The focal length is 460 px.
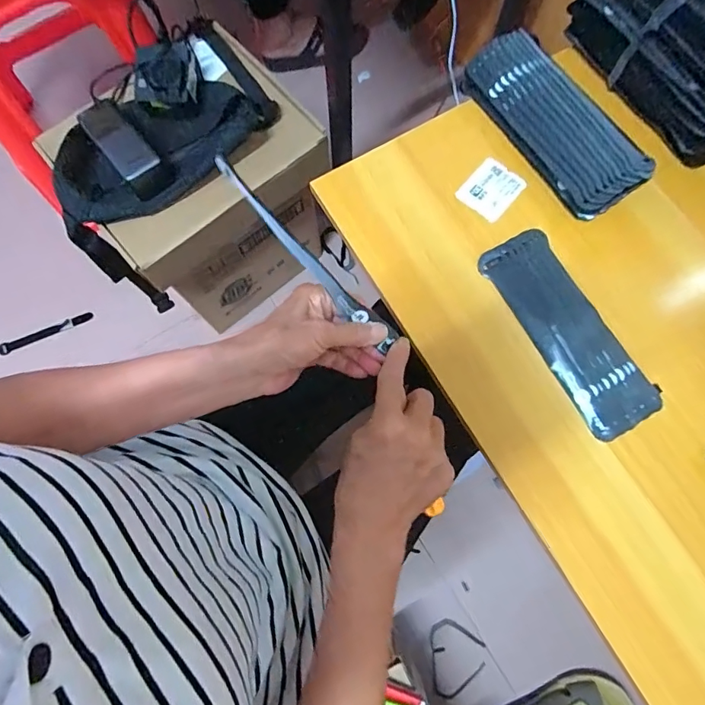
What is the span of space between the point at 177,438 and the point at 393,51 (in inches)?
42.00

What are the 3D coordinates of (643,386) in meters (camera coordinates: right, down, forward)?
(0.261, 0.030, 0.410)

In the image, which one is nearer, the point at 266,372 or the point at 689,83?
the point at 266,372

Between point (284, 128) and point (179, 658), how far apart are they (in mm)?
638

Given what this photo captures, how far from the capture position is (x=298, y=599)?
36.9 cm

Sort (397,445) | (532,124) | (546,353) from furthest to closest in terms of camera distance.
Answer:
(532,124)
(546,353)
(397,445)

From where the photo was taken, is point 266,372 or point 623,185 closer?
point 266,372

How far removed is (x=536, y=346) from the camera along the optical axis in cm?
42.6

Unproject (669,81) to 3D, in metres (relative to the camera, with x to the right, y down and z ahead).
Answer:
(0.304, -0.259, 0.439)

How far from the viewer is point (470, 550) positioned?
0.831 m

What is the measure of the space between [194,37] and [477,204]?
0.525 meters

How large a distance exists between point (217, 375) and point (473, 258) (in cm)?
26.7

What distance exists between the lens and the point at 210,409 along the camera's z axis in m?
0.338

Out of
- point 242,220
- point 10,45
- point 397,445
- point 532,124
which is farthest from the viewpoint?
point 10,45

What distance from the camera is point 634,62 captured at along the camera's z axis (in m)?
0.455

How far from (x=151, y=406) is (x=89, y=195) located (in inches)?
17.48

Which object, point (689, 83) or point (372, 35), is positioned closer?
point (689, 83)

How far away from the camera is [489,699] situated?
30.49 inches

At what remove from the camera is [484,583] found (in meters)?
0.814

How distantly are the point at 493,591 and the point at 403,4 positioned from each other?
1184 millimetres

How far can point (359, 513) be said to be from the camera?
31.5cm

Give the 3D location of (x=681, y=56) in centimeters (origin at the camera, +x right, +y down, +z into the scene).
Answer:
(29.9, -26.9, 41.7)

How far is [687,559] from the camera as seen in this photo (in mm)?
403
